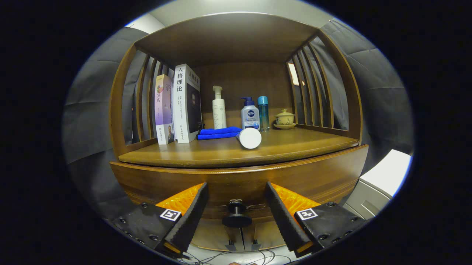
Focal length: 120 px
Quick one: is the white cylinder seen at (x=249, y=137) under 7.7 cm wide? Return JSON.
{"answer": true}
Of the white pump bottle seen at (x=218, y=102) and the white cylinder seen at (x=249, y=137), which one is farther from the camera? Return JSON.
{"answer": "white pump bottle"}
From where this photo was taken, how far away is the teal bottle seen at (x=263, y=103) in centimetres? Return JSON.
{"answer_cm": 39.0}
